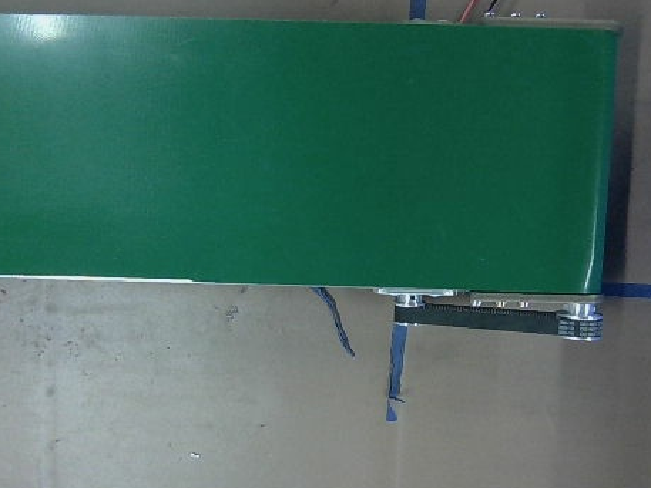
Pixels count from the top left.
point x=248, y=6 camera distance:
45 cm.
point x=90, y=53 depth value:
39 cm.
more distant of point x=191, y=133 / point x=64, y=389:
Point x=64, y=389.
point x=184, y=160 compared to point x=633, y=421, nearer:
Point x=184, y=160.
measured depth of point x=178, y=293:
47 cm.
